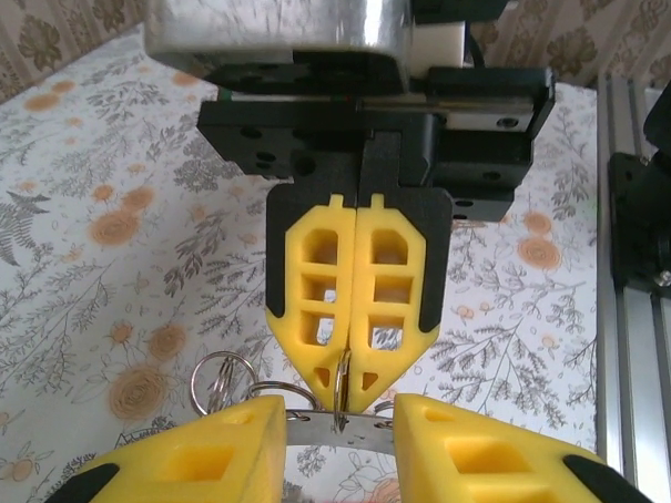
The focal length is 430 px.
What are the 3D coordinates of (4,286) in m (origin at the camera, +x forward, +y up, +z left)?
(0.359, -0.030, 0.279)

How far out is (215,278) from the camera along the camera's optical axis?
37.3 cm

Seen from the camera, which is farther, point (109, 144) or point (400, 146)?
point (109, 144)

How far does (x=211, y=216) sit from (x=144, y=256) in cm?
7.3

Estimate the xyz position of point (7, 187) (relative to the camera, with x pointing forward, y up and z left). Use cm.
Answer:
(43.7, 6.6, 33.7)

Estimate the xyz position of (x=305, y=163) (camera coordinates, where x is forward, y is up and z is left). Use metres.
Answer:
(0.127, 0.026, 0.009)

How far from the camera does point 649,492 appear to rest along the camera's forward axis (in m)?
0.273

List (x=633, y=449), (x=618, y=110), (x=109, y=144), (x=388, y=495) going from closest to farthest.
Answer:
(x=388, y=495)
(x=633, y=449)
(x=109, y=144)
(x=618, y=110)

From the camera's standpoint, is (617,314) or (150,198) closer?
(617,314)

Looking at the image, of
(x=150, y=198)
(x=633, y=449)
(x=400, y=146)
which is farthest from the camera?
(x=150, y=198)

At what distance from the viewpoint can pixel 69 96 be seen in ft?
1.810

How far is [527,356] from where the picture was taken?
0.334 metres

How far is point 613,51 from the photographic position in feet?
2.002

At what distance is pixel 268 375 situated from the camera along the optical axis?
317 mm

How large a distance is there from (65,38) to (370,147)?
2.357ft

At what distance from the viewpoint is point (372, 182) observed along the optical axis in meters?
0.117

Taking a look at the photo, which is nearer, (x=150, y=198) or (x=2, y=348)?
(x=2, y=348)

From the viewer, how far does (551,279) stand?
1.262ft

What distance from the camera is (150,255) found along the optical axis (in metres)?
0.387

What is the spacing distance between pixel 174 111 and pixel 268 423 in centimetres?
54.1

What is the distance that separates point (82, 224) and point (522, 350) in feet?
1.341

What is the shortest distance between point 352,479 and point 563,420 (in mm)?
156
